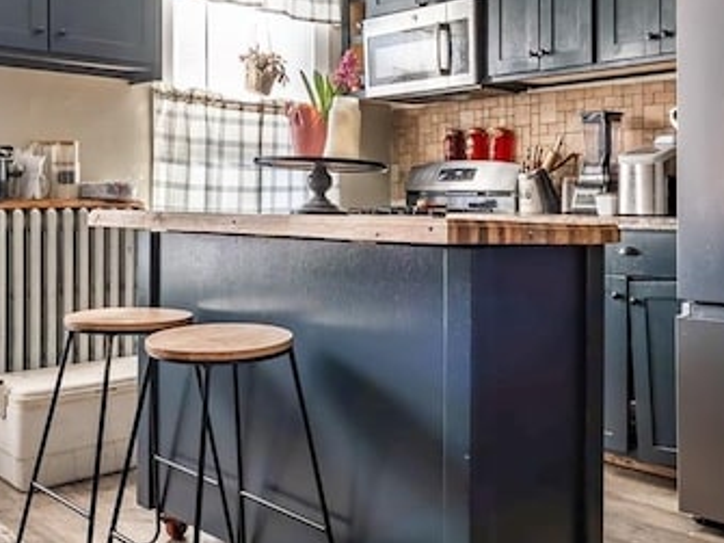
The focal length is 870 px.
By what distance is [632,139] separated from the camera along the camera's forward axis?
3.89 meters

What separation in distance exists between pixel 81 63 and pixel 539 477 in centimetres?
259

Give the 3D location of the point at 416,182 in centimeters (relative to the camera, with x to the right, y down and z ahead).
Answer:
(29, -47, 457)

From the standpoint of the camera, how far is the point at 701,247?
2667 millimetres

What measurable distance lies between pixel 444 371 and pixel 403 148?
3312 millimetres

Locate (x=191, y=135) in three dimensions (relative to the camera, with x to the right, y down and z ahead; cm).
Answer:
(-80, -65, 415)

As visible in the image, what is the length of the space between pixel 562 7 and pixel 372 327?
2274 millimetres

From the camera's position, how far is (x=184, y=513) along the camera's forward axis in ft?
8.60

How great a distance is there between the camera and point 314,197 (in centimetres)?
231

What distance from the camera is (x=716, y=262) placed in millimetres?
2634

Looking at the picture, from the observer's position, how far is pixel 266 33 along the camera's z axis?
446 cm

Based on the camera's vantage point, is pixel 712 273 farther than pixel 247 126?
No

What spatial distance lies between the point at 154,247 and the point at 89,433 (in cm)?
94

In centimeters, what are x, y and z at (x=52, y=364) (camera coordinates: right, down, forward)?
(-123, 37, 359)

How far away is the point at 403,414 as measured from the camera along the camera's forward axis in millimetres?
1930

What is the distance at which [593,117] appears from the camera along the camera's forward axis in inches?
151

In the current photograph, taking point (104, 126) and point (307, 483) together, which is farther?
point (104, 126)

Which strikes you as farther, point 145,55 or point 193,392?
point 145,55

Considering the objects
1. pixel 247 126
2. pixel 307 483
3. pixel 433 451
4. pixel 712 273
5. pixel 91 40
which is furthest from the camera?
pixel 247 126

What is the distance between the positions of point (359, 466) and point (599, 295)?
0.69 m

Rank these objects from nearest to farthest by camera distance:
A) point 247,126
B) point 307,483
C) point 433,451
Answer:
point 433,451 < point 307,483 < point 247,126

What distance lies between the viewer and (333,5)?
466cm

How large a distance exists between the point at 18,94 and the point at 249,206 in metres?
1.20
